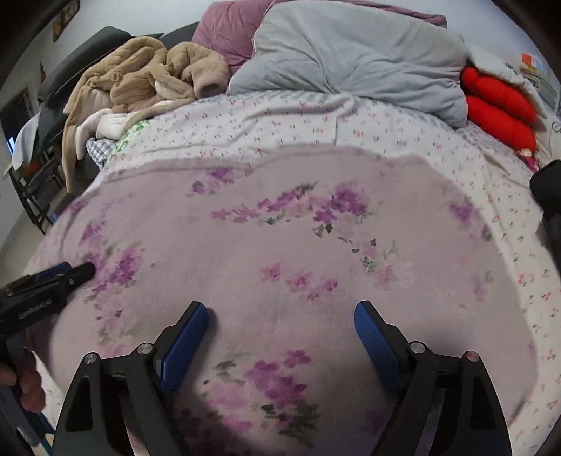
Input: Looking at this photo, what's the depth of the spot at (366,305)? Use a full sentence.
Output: Judging by eye, the spot at (366,305) is 4 inches from the camera.
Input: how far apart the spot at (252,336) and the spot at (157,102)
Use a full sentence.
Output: The real-world distance between the spot at (252,336) and the spot at (157,102) is approximately 33 inches.
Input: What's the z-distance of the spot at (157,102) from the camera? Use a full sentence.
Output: Measured from the camera, the spot at (157,102) is 22 inches away.
